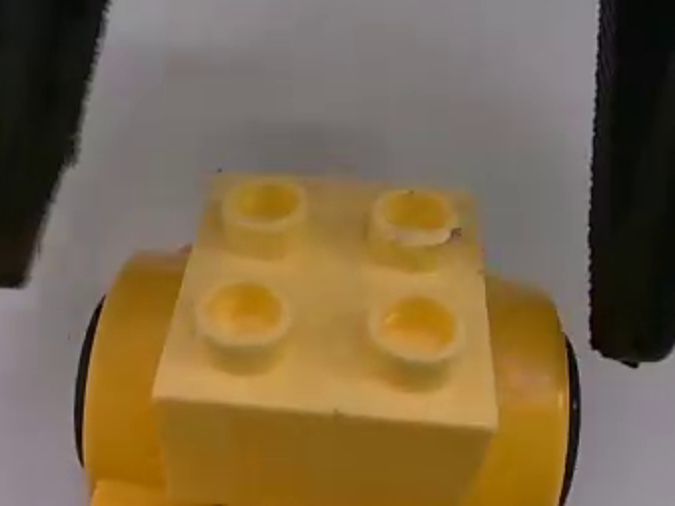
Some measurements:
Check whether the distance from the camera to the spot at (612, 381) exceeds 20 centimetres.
no
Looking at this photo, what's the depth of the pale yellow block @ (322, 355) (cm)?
roughly 7.4 centimetres
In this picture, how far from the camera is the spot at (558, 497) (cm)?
roughly 8.8 centimetres
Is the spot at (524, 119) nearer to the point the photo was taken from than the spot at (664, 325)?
no
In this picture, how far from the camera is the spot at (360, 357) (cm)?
roughly 7.4 centimetres
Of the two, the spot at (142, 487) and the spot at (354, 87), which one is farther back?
the spot at (354, 87)
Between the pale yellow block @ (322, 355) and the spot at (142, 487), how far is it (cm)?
roughly 2.9 centimetres
